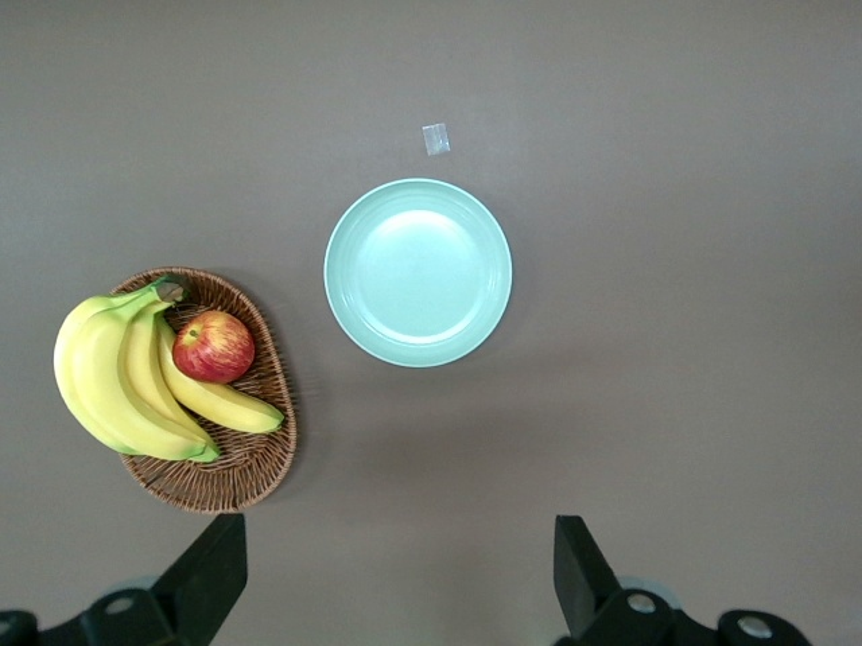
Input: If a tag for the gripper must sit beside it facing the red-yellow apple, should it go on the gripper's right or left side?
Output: left
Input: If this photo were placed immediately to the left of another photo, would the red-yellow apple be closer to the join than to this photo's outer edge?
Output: no
